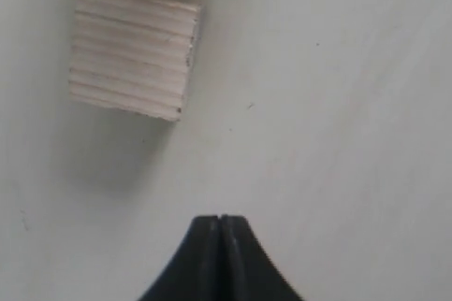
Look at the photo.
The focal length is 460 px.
(1) How much farther forward along the gripper's pointing direction is the small pale wood cube at [134, 40] than the fingertips?
Solution: 3.6 in
(2) what correction lines the end effector up with the small pale wood cube at [134, 40]? horizontal and vertical
Solution: 1.5 in left and 1.5 in up
